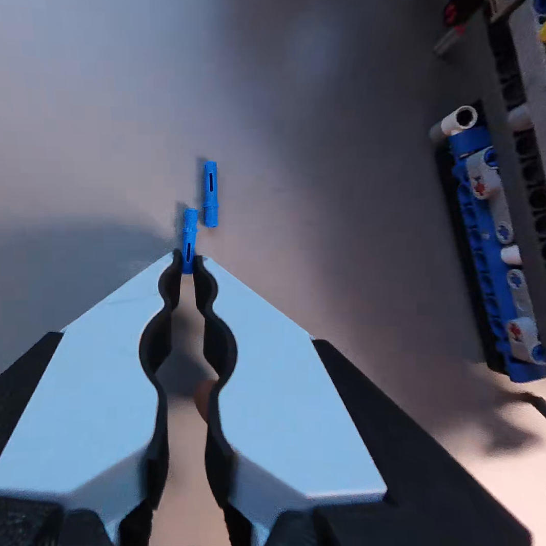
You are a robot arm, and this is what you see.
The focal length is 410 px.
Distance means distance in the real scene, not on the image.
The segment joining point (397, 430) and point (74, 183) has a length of 131 mm.
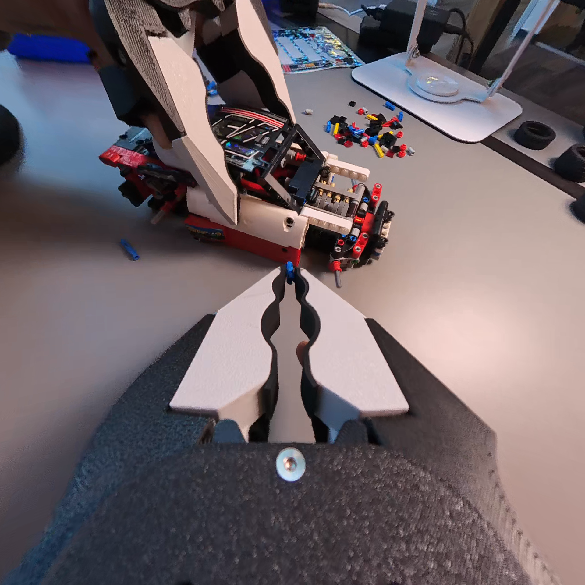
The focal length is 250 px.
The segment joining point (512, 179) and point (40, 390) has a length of 486 mm.
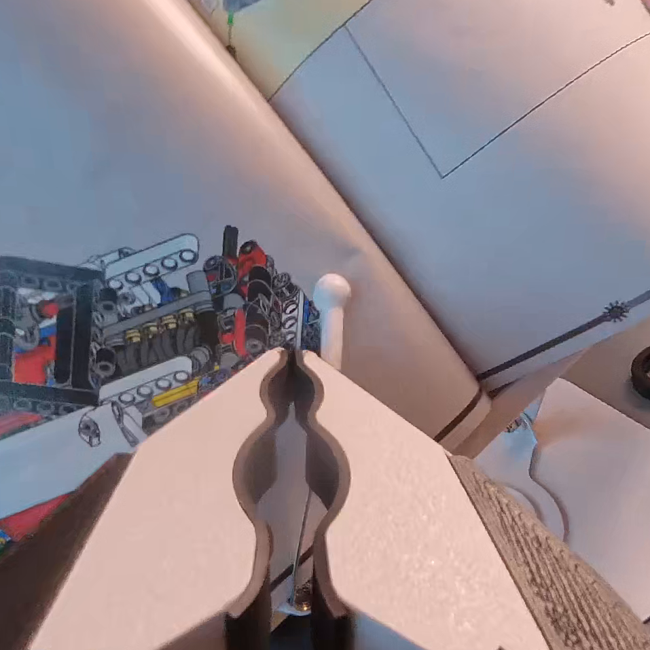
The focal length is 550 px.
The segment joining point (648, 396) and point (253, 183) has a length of 302 mm.
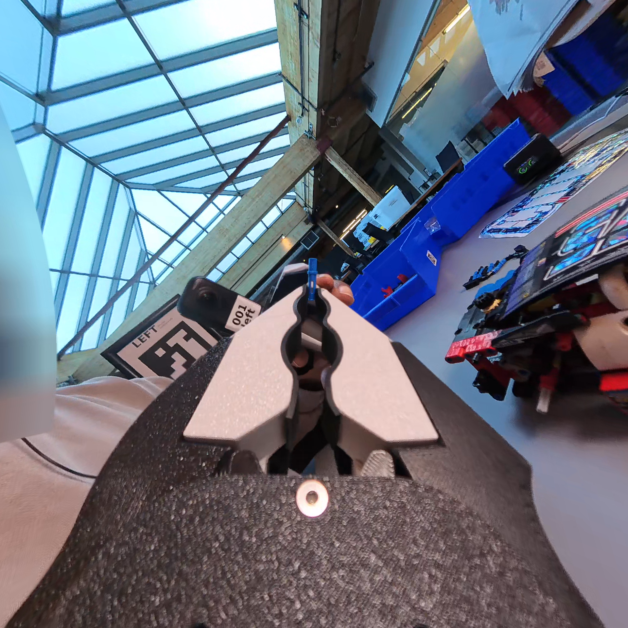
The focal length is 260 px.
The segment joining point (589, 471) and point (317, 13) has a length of 4866 mm.
